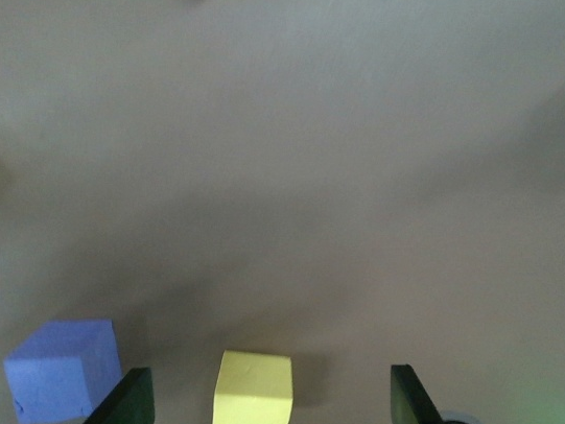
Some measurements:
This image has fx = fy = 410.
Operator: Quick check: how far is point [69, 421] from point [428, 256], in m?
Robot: 0.366m
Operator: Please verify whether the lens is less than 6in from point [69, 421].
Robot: No
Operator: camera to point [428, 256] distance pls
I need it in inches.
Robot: 13.6in
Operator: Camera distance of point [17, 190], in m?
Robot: 0.337m
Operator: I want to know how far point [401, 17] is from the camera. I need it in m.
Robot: 0.299m
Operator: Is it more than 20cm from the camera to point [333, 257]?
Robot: Yes
